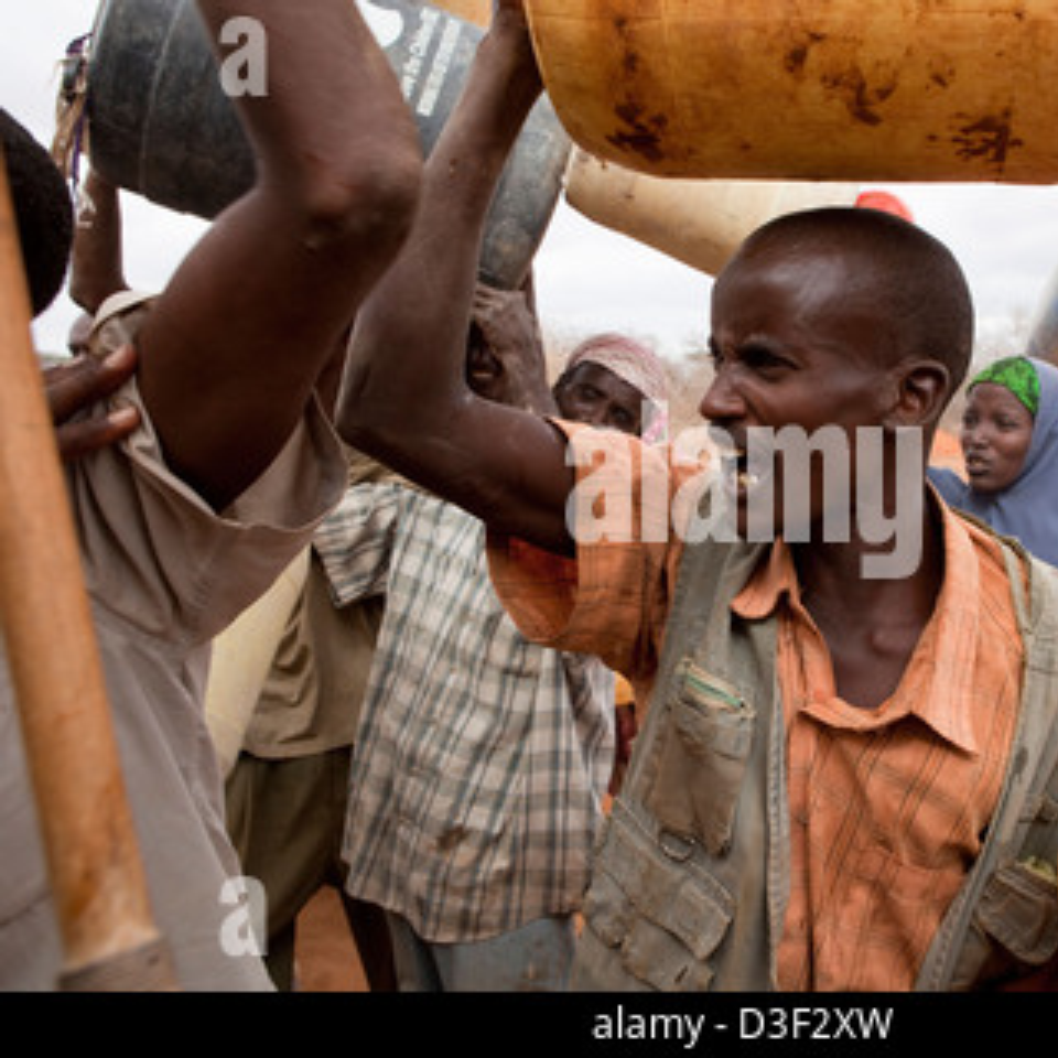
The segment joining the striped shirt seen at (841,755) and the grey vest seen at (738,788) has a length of 0.1m.
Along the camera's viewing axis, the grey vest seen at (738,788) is 1.6m out.
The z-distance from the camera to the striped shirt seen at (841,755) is 1.6m.
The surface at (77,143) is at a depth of 1.8m.
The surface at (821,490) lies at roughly 1.6m from the camera.
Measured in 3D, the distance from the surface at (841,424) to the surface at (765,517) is 0.1m.
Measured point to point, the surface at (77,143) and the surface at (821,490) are 0.8m apart.
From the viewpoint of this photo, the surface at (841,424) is 1.6m away.
